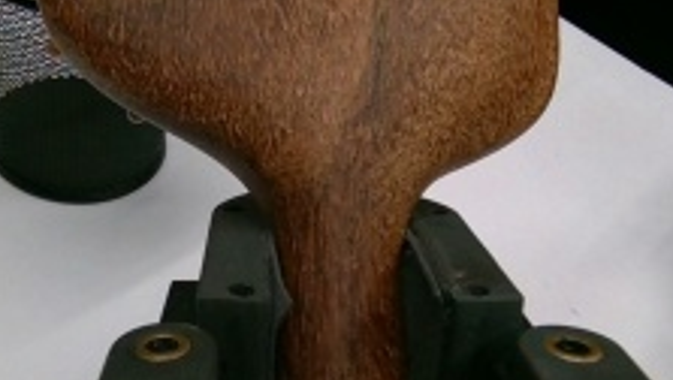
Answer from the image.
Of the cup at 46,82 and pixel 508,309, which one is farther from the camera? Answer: the cup at 46,82
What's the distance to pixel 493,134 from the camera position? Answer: 10.5 centimetres
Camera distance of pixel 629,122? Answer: 47.7 centimetres
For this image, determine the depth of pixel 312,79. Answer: 9.4 centimetres
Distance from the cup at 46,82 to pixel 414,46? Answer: 18.6 centimetres
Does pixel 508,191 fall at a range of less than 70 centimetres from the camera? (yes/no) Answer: yes
